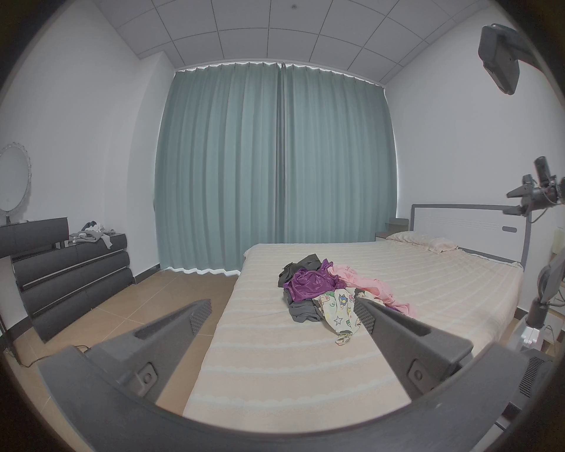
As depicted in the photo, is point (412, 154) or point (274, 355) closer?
point (274, 355)

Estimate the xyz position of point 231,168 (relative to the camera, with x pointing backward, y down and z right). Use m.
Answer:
(-1.648, -0.663, -0.570)

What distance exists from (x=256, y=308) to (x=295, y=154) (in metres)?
1.66

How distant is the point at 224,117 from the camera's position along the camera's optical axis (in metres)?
1.55

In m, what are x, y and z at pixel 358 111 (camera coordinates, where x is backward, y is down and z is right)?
(-1.703, -1.627, 1.093)

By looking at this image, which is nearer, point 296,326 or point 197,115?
point 296,326

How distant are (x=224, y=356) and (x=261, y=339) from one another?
10.7 cm

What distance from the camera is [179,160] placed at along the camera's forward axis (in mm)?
1552

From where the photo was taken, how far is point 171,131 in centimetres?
148.5

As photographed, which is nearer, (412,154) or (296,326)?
(296,326)

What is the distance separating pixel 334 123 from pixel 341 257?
1.71 m

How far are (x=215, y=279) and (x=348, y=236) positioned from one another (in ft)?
5.63

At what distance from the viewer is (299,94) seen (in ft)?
5.27

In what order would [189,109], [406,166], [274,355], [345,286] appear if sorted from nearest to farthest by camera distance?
1. [274,355]
2. [345,286]
3. [189,109]
4. [406,166]

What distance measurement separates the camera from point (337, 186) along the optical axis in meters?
1.78

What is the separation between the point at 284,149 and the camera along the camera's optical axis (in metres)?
1.66

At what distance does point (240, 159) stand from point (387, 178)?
201.3cm

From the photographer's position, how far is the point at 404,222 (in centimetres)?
174.4

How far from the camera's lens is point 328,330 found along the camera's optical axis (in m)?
0.37

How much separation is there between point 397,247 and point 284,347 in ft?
4.73

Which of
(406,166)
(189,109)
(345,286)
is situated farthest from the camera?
(406,166)

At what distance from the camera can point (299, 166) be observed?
67.20 inches

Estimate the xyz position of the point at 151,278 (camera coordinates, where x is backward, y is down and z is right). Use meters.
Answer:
(-1.426, 0.629, -1.550)
